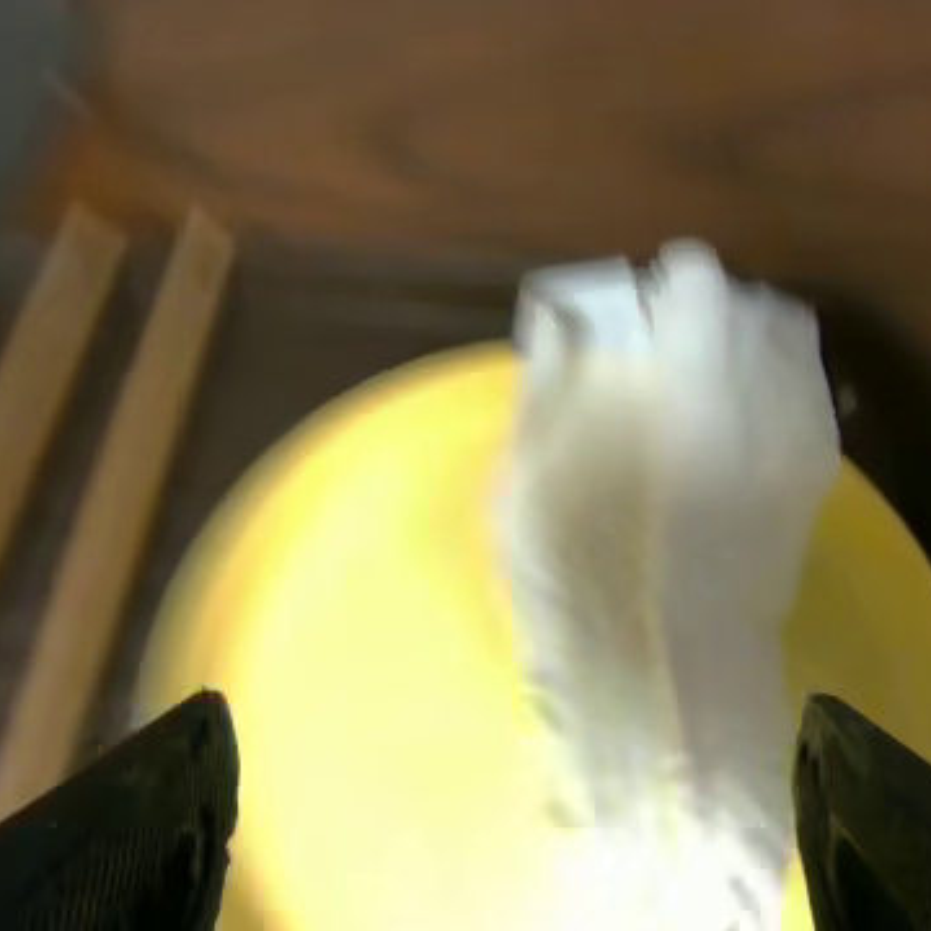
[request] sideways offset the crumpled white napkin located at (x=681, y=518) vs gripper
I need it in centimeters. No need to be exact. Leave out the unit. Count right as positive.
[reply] 4
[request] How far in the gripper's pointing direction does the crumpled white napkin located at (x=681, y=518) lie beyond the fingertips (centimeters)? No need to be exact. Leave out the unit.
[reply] 9
